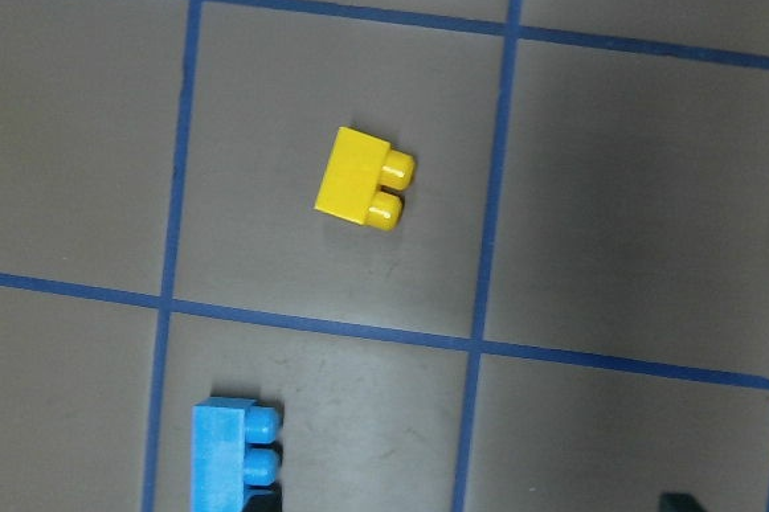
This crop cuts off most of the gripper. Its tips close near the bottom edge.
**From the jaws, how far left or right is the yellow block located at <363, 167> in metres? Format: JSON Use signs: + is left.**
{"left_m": 0.060}

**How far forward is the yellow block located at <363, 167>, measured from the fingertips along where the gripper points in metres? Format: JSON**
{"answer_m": 0.291}

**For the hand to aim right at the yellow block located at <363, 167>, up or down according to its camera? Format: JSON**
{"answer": "up"}

